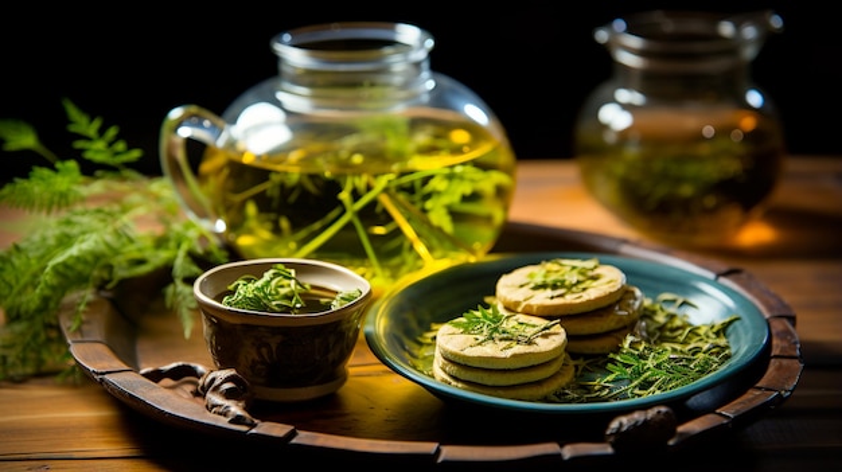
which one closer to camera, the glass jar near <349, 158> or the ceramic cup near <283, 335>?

It's the ceramic cup.

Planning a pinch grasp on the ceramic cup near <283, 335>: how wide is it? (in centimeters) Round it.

roughly 7 centimeters

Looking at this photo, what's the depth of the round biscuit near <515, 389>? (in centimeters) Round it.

The round biscuit near <515, 389> sits about 75 centimeters away.

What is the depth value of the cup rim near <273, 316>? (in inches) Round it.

It's roughly 30 inches from the lens.

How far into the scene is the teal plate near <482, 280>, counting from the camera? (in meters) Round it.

Estimated at 0.89 meters.

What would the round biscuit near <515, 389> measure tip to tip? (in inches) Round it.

It comes to about 2 inches.

